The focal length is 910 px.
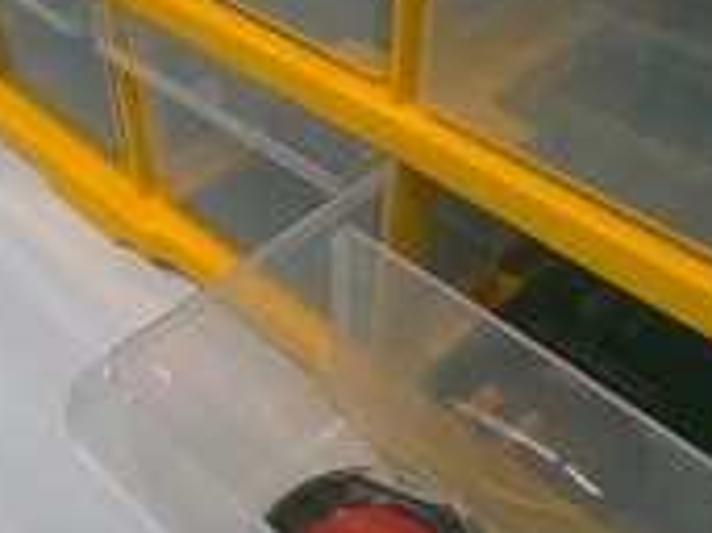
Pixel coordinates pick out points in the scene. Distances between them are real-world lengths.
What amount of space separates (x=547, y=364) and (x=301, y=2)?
0.352 feet

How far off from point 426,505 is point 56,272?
184 mm

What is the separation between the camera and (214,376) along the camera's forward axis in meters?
0.21

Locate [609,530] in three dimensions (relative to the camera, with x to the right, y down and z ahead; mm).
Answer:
(56, 59, 206)

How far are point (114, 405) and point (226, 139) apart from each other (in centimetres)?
13.8

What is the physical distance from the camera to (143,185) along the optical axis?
1.107 feet

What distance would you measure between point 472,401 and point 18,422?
0.16 meters

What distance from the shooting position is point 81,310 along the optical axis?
330 mm

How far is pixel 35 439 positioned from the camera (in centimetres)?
28.6

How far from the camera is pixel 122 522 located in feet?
0.87

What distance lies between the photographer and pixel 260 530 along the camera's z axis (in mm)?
154

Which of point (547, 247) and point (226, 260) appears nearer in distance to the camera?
point (547, 247)

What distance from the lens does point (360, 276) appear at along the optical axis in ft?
0.73

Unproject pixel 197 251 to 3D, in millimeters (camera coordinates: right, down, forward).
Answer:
(-57, -5, 322)

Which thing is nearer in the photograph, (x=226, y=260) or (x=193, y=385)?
(x=193, y=385)

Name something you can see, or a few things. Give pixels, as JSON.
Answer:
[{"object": "drawer", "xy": [289, 464]}]

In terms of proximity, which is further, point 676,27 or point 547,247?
point 547,247

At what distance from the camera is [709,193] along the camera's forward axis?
0.570 feet
